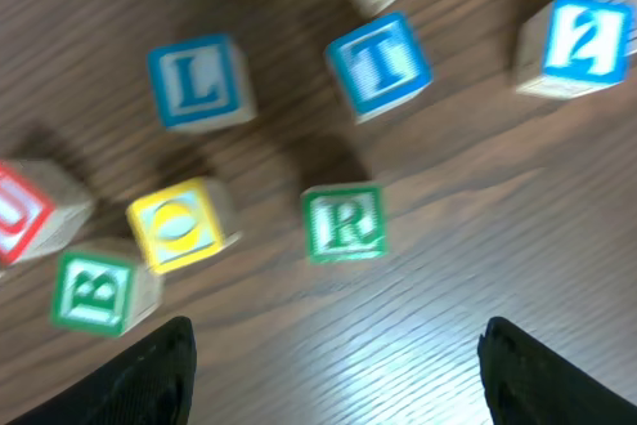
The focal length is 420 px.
From the hand's current position, the block at pixel (377, 62) is to the right.
Measured along the approach axis, the fingertips are short of the block at pixel (377, 62) by 9.0 cm.
The lateral shift required before the jaws line up with the green-and-white cube at pixel (344, 210) is 0.5 cm right.
